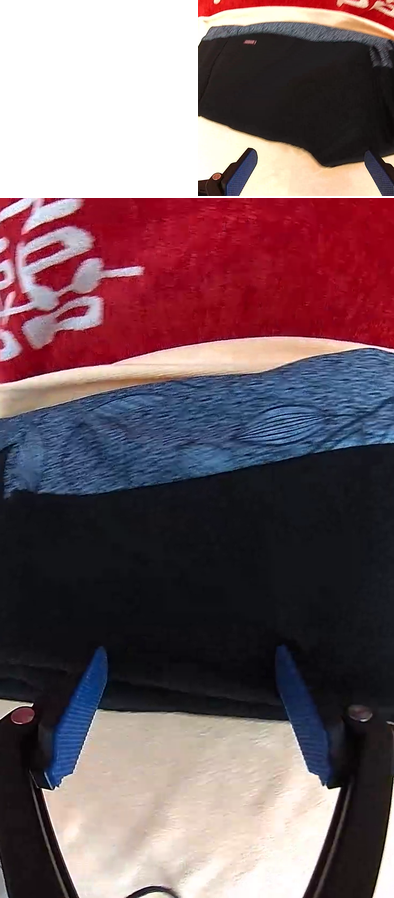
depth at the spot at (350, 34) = 22.4 cm
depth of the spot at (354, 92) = 18.7 cm
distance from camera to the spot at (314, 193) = 16.5 cm
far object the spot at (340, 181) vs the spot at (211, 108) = The spot at (211, 108)
